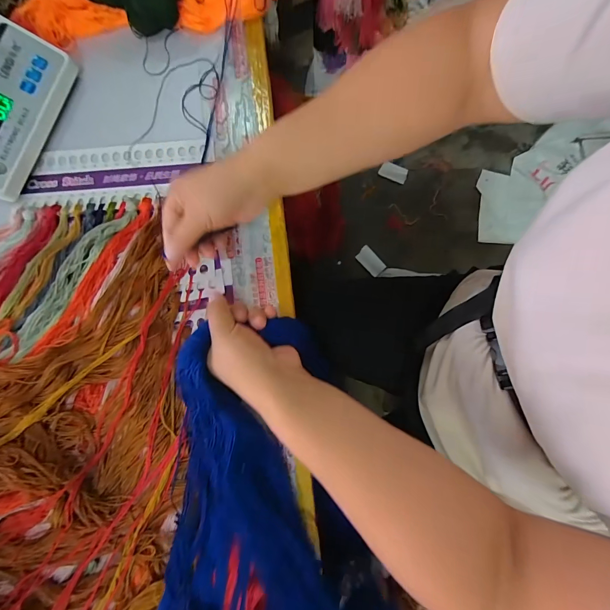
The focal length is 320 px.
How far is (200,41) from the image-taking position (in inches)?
16.28

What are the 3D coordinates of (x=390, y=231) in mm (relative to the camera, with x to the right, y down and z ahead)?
(264, -226, 999)

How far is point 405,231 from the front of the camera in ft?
3.291

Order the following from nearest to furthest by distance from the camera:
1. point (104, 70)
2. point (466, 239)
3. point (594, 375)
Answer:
1. point (594, 375)
2. point (104, 70)
3. point (466, 239)

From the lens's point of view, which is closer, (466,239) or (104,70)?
(104,70)

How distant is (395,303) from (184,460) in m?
0.370

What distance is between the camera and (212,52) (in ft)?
1.354

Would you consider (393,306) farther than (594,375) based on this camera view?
Yes

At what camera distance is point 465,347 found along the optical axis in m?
0.357

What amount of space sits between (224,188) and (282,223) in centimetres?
10.1

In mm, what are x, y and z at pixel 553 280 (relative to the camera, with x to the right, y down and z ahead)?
(185, -19, 241)

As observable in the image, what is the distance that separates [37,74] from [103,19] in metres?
0.113

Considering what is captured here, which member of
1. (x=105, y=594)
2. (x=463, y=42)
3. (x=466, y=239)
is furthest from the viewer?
(x=466, y=239)

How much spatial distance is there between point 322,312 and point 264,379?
28.6cm

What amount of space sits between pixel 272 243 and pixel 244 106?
0.591ft

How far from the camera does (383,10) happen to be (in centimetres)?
98.7

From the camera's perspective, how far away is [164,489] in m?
0.327

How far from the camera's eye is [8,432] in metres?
0.306

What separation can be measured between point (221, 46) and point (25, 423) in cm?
48.2

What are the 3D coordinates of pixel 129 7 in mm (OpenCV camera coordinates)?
(-215, -364, 398)

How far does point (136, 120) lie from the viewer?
0.420 metres

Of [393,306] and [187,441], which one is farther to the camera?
[393,306]

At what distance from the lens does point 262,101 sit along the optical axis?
1.316 ft
